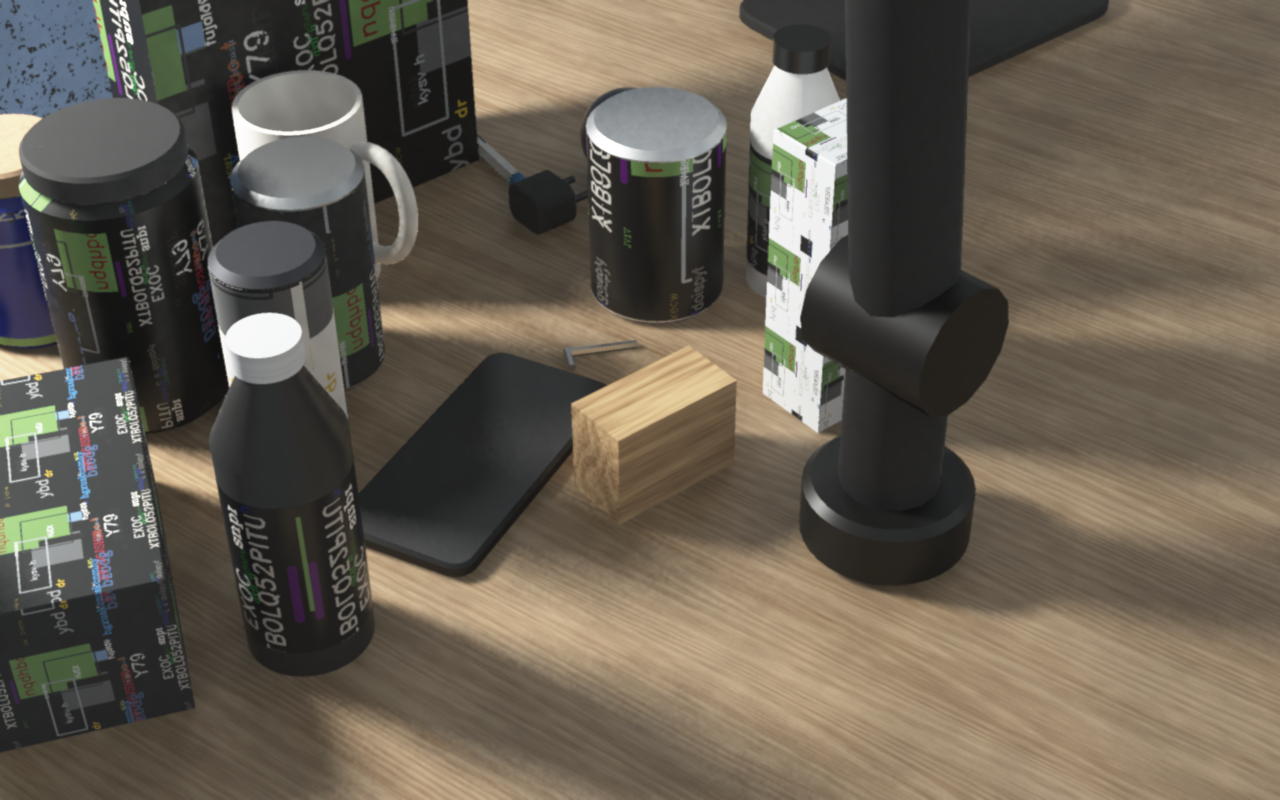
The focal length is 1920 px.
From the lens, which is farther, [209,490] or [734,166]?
[734,166]

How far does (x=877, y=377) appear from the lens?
0.824 meters

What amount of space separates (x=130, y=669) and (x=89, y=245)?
0.213 metres

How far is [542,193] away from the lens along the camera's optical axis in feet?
3.633

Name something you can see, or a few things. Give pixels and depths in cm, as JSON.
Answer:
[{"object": "hex key", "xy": [595, 350], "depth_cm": 102.7}, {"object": "plug", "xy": [544, 201], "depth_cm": 110.5}]

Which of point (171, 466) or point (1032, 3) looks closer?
point (171, 466)

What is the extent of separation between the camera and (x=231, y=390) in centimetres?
77.6

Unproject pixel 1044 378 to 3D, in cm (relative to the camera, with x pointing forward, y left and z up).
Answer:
(100.9, -21.3, 1.1)

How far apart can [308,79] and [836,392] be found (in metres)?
0.340

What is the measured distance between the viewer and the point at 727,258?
109.9 cm

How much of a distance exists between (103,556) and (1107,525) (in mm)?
464

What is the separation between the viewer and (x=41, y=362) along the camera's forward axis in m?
1.027

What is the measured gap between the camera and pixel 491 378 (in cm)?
100.0

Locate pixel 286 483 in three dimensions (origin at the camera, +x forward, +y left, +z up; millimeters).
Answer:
(777, 143, -34)

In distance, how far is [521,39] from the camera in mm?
1308

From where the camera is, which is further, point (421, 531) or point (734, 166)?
point (734, 166)

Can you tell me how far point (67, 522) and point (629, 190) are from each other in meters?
0.340

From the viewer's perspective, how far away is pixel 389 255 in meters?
1.049
